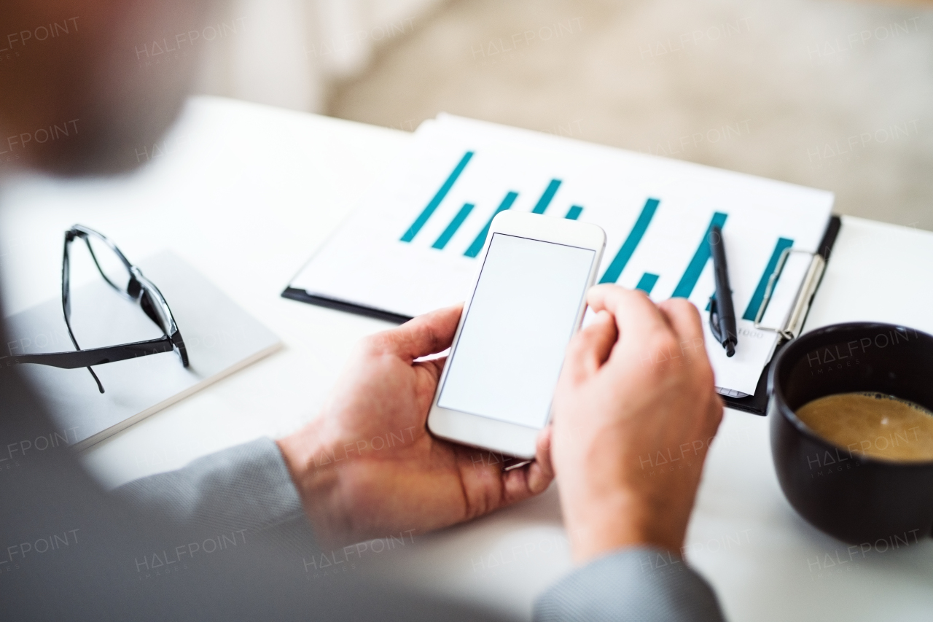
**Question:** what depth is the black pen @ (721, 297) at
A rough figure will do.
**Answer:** 61 cm

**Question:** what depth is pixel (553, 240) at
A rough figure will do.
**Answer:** 59 cm

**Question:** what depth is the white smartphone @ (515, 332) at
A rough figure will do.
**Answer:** 57 cm

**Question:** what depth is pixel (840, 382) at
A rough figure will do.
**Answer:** 52 cm

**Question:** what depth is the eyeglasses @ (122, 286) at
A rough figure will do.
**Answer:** 66 cm

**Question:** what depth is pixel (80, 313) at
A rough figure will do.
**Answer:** 64 cm

